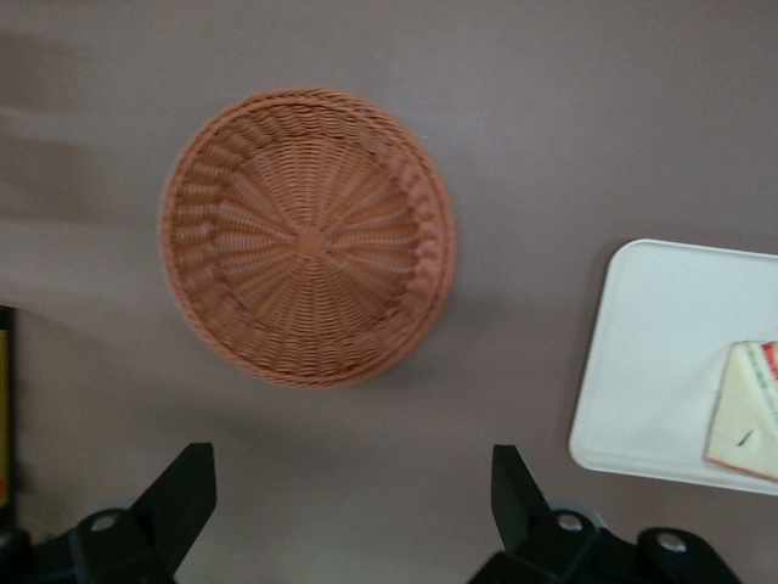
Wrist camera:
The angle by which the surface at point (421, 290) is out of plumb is 35 degrees.
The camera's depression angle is 78 degrees.
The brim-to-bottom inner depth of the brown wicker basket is 0.04 m.
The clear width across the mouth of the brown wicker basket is 0.27 m.
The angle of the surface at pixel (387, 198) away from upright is 89 degrees.
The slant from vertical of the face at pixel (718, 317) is 90 degrees.
